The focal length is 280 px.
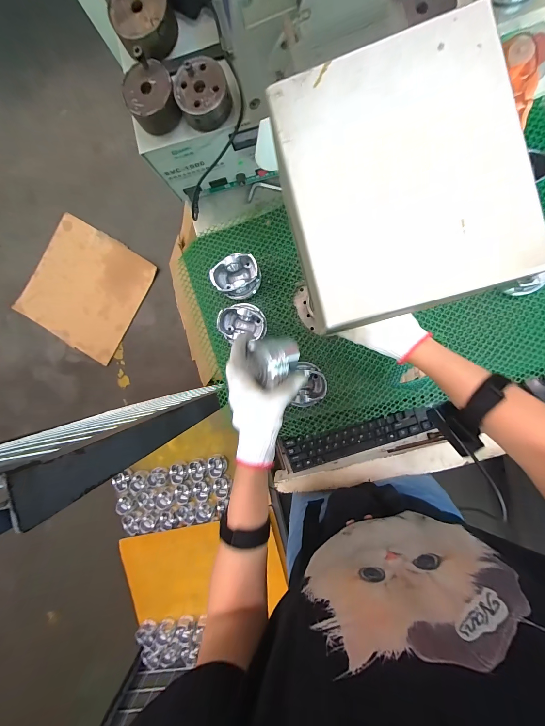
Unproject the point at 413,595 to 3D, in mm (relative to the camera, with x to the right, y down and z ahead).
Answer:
(103, 170, 203)

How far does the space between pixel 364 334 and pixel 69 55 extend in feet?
7.34

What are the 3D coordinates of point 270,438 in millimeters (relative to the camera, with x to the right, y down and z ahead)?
(-2, 91, 335)

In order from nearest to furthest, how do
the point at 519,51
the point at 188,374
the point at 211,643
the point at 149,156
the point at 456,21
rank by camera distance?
the point at 456,21 < the point at 211,643 < the point at 519,51 < the point at 149,156 < the point at 188,374

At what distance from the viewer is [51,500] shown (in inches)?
9.28

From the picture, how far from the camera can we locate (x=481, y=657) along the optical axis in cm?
16.2

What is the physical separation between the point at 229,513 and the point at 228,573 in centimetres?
6.0

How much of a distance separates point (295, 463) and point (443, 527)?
0.37 m

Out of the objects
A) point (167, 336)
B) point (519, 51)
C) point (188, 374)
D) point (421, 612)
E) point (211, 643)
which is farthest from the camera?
point (188, 374)

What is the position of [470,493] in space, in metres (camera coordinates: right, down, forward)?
(0.411, 0.270, 0.577)

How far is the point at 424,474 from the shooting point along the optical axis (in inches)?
22.58

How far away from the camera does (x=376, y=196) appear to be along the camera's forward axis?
133 mm

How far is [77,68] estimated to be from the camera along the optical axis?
1.49m

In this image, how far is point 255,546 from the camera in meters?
0.34

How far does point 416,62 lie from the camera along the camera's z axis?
118 mm

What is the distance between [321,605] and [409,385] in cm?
38.6

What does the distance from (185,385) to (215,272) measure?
3.840 feet

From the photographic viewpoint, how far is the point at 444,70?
0.385 ft

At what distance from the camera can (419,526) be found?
279 mm

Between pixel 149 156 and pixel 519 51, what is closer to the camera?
pixel 519 51

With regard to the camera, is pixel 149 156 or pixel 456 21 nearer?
pixel 456 21

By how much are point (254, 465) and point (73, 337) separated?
1.47 metres
